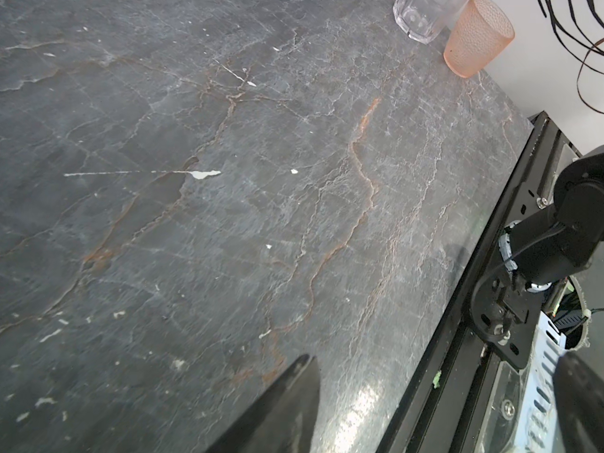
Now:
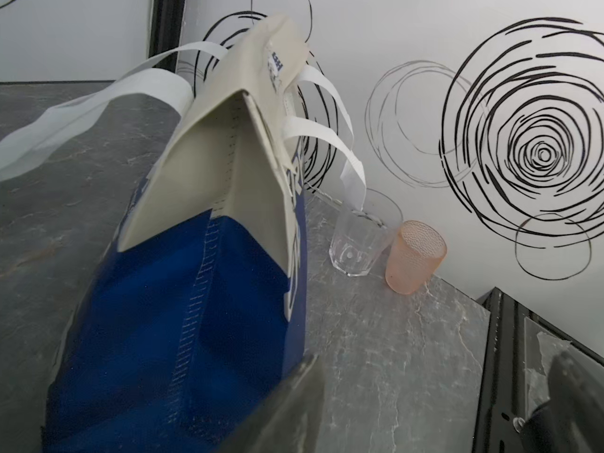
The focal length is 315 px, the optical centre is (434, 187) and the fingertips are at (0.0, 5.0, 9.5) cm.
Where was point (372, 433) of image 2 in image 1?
[419, 153]
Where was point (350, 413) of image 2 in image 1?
[403, 132]
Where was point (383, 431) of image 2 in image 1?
[428, 156]
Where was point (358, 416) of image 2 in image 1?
[409, 137]
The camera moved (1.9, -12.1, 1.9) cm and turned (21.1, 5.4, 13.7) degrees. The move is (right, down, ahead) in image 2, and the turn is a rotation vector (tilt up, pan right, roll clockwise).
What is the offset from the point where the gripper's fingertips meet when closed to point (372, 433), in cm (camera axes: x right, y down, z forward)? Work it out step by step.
Same point in image 1: (419, 153)
Lens distortion: small, but non-square pixels can throw off triangulation
Depth ≈ 29.4 cm
Right of the camera ≈ -5.8 cm
Down from the camera ≈ 21.5 cm
Offset = (right, down, depth) - fingertips = (-5.8, 21.5, 29.4) - (0.0, 5.0, 9.5) = (-5.8, 16.5, 19.9) cm
Between the fingers? no
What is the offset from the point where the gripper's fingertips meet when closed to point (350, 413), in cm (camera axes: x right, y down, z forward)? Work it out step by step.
Same point in image 1: (403, 132)
Lens distortion: small, but non-square pixels can throw off triangulation
Depth ≈ 29.9 cm
Right of the camera ≈ -8.0 cm
Down from the camera ≈ 20.1 cm
Offset = (right, down, depth) - fingertips = (-8.0, 20.1, 29.9) - (0.0, 5.0, 9.5) = (-8.0, 15.1, 20.4) cm
Between the fingers? no
